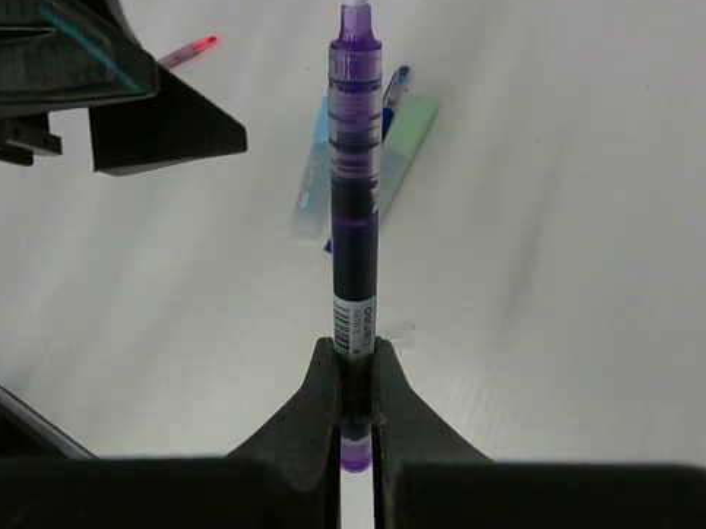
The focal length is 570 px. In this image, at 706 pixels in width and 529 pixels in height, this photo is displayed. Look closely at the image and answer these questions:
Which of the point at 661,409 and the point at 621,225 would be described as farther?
the point at 621,225

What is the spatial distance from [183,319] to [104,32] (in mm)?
311

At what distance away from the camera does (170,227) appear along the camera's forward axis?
1.641ft

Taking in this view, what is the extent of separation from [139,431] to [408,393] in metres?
0.39

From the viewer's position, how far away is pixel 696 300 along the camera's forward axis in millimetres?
286

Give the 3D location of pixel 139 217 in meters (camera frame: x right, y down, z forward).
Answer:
(-0.194, -0.043, 0.525)

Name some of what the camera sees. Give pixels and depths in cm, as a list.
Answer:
- light blue cap [312, 192]: 41.9 cm
- dark purple pen [355, 141]: 10.2 cm
- red pen [187, 53]: 56.7 cm
- mint green cap [404, 148]: 40.2 cm
- blue pen [396, 88]: 42.6 cm

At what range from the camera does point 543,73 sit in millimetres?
372

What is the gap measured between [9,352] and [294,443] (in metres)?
0.58

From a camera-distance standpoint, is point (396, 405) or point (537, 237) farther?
point (537, 237)

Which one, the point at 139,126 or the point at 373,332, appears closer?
the point at 373,332

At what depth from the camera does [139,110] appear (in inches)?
10.69

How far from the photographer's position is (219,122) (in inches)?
10.55

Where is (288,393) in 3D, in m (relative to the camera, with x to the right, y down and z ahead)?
(-0.043, 0.088, 0.387)

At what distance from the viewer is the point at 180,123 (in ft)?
0.89

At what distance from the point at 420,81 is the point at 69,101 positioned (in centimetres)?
29.1

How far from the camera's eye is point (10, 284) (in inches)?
23.29

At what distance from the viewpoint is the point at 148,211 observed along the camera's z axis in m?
0.52
